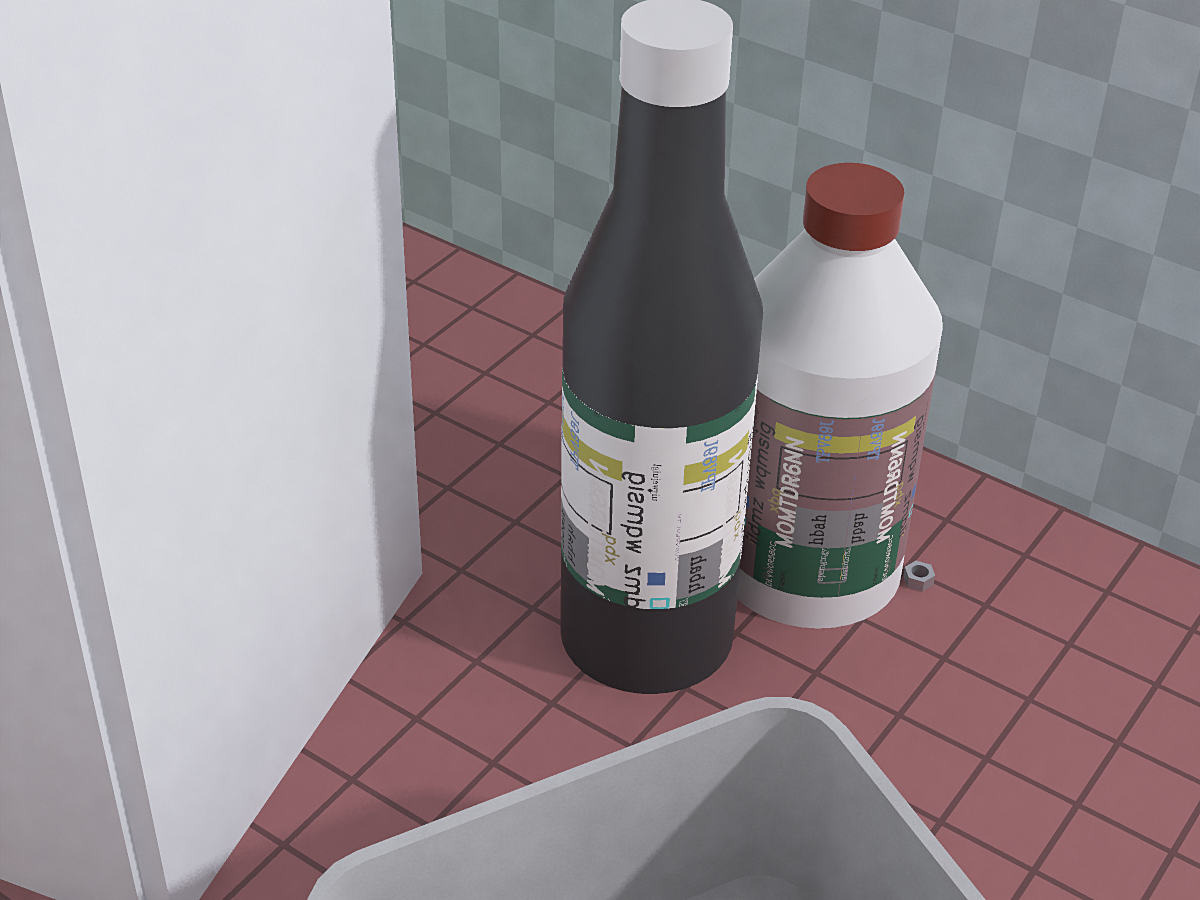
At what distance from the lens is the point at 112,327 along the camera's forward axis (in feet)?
1.45

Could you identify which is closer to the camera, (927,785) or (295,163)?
(295,163)

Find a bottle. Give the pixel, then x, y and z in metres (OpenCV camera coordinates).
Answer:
(837, 407), at (0.075, -0.013, 0.597)

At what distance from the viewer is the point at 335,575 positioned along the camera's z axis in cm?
60.3

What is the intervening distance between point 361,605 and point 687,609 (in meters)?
0.11

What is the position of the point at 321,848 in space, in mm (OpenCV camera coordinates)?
(-86, 122, 584)

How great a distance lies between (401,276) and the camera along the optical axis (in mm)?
592

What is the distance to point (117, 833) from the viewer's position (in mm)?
531

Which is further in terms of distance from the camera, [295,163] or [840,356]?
[840,356]

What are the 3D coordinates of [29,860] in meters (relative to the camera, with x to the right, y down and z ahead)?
(-0.168, 0.121, 0.559)

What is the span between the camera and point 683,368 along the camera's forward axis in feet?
1.80

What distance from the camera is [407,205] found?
1189mm

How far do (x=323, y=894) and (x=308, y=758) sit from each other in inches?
5.41

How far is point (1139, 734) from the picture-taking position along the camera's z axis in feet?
2.05

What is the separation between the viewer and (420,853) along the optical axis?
1.620 ft

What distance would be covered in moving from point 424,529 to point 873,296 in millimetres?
199

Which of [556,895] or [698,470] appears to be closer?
[556,895]

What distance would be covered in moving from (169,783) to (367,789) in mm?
87
